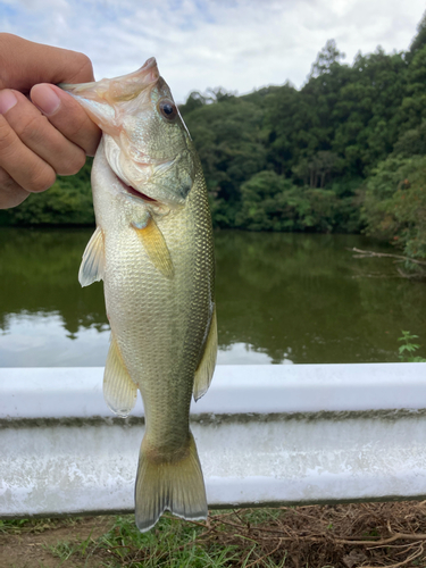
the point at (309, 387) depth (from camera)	19.7 inches
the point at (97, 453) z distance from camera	19.2 inches
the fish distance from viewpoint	14.1 inches
